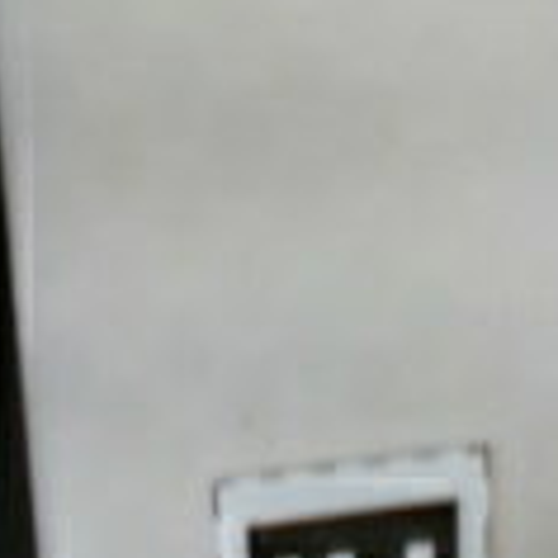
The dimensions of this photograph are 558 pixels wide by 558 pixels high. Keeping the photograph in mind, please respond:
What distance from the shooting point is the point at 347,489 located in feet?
0.220

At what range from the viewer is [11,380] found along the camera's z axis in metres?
0.239

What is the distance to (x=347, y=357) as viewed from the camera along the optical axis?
0.216 ft

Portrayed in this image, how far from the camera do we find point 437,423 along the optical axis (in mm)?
67

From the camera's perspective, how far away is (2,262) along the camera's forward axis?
0.233 m

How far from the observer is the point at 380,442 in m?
0.067

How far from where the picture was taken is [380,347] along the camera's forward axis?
0.066 metres

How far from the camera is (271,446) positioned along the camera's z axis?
67mm
